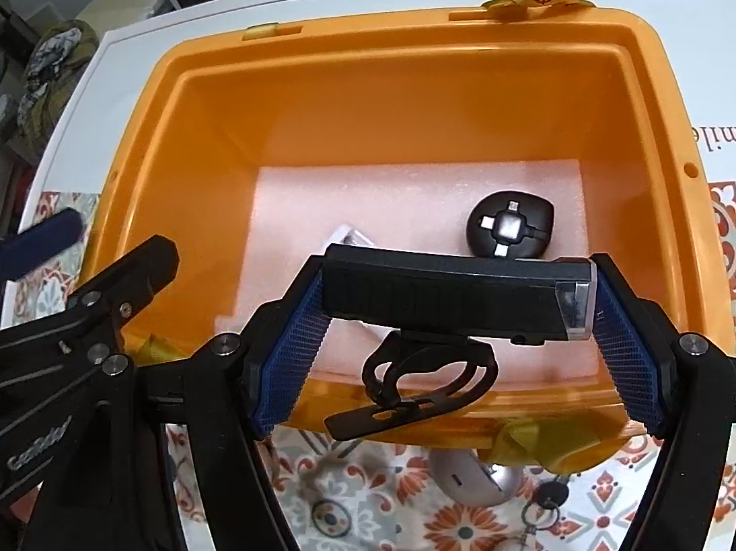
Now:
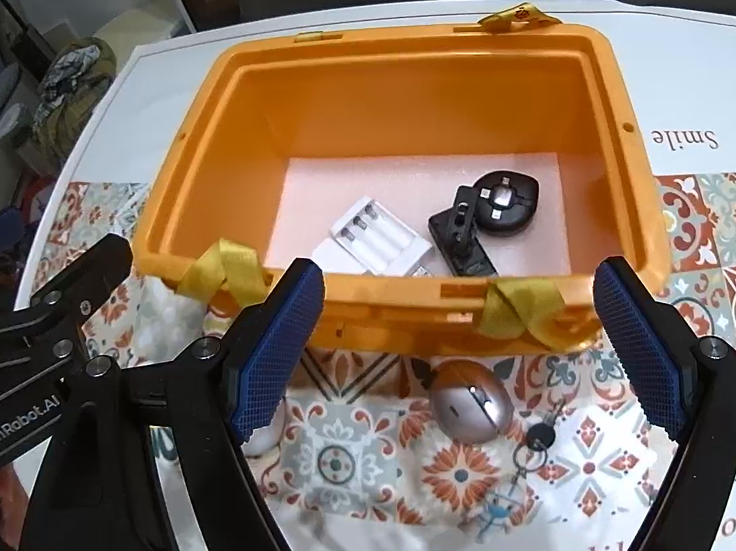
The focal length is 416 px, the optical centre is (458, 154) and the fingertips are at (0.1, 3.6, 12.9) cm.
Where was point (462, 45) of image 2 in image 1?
[462, 37]
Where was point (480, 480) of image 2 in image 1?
[486, 537]
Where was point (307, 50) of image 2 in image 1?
[260, 48]
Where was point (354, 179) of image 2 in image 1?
[335, 193]
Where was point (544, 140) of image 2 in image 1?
[563, 145]
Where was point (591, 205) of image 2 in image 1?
[621, 227]
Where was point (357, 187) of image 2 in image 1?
[339, 203]
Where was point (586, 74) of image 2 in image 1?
[627, 75]
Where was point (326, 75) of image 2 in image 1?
[289, 77]
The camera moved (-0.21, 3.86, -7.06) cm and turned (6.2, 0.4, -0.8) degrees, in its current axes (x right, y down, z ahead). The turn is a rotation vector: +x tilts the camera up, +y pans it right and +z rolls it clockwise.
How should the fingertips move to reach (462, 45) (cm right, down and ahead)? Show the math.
Match in image 1: (462, 37)
Lens distortion: small
With the camera's turn undone = (462, 37) rotated by (-6.2, -0.4, 0.8) degrees = (460, 84)
Parallax in y = 84 - 45 = 39 px
Pixels from centre = 84 - 154 = -70 px
Depth = (focal length · move down - pixels from centre · move ahead) / parallax = (416 · 3.86 - (-70) · (-7.06)) / 39 = (1605.76 - 494.2) / 39 = 1111.56 / 39 = 28.5 cm
Right of the camera ≈ 0.3 cm
Down from the camera ≈ -7.6 cm
From the fingertips = (right, down, depth) - fingertips = (0.3, -7.6, 28.5) - (0.1, 3.6, 12.9) = (0.2, -11.2, 15.6) cm
Between the fingers? no
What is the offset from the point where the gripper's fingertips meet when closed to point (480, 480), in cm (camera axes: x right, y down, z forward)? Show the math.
Match in image 1: (486, 537)
Lens distortion: too large to triangulate
Depth ≈ 22.6 cm
Right of the camera ≈ 1.6 cm
Down from the camera ≈ 22.9 cm
From the fingertips = (right, down, depth) - fingertips = (1.6, 22.9, 22.6) - (0.1, 3.6, 12.9) = (1.5, 19.3, 9.7) cm
Between the fingers? no
